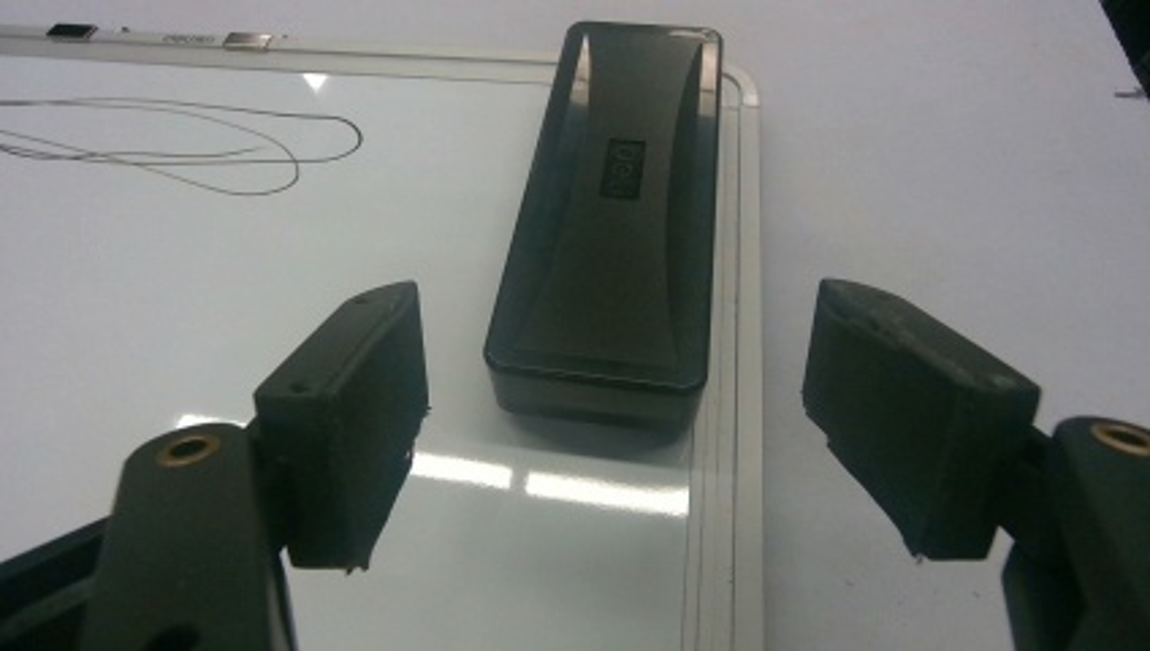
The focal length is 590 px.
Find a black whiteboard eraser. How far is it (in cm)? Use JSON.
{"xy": [598, 348], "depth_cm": 13.2}
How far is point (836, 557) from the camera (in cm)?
14.2
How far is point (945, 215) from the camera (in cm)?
19.4
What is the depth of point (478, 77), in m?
0.222
